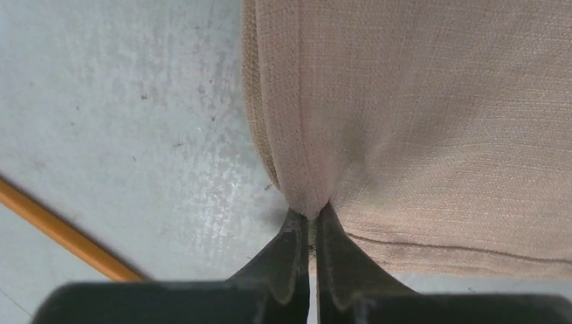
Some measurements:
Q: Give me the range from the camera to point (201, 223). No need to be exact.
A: It's roughly 16cm from the lens.
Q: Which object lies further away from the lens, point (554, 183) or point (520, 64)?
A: Point (554, 183) is further.
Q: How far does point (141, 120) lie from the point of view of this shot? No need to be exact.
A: The depth is 13cm.
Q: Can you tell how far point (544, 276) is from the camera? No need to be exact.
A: Looks like 17cm.
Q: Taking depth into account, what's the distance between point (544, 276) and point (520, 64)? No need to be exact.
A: Around 12cm.
